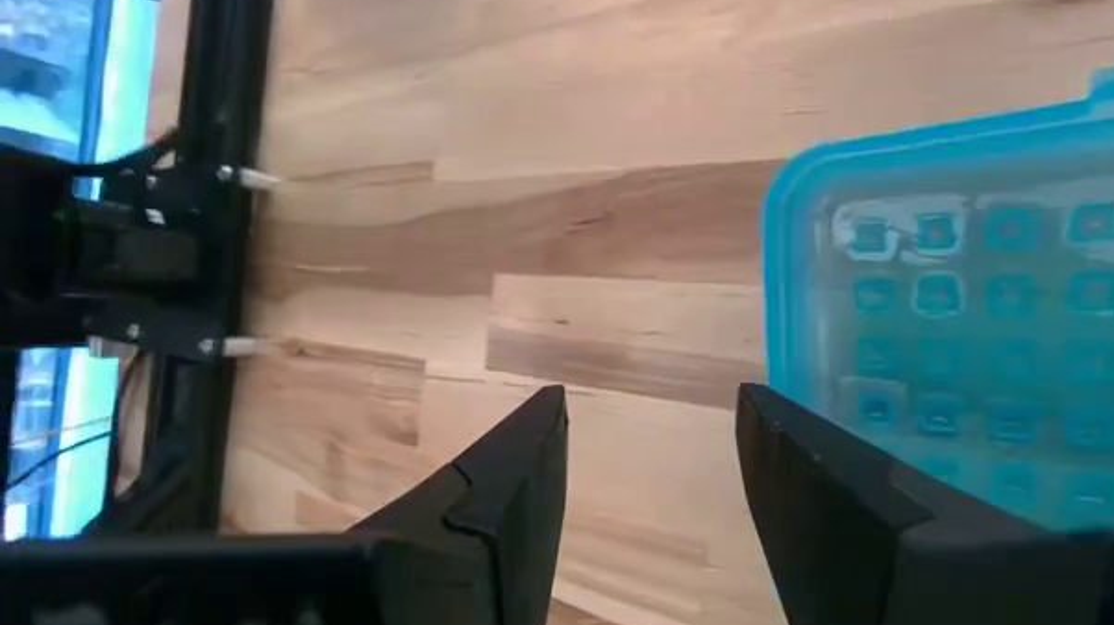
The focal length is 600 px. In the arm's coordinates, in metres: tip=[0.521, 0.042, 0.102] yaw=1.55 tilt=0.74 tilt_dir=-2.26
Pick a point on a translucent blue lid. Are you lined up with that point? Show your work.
Translucent blue lid: at (976, 237)
Where the gripper would land if lowered straight down: (823, 385)
Offset right in the image: about 0.043 m
Offset up in the image: about 0.044 m
Image right, in the arm's axes = (cos(yaw), sin(yaw)) = (cos(1.55), sin(1.55)) = (0.021, 1.000)
Image up, in the arm's axes = (-sin(yaw), cos(yaw)) = (-1.000, 0.021)
Move = offset right * image right + offset up * image up = 0.043 * (0.021, 1.000) + 0.044 * (-1.000, 0.021) = (-0.043, 0.044) m
Goal = tip + move = (0.521, 0.042) + (-0.043, 0.044) = (0.478, 0.086) m
Distance to move = sqrt((-0.043)^2 + 0.044^2) = 0.062 m
Lined up (within 0.02 m)? 0.062 >= 0.02, so no
